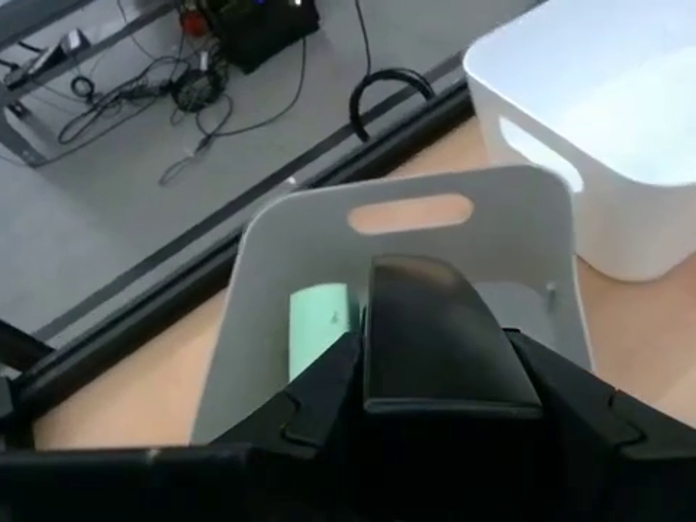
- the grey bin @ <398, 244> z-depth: 23.3 cm
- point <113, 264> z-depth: 170.0 cm
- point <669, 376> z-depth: 19.5 cm
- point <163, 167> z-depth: 195.0 cm
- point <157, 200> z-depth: 183.4 cm
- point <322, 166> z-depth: 164.2 cm
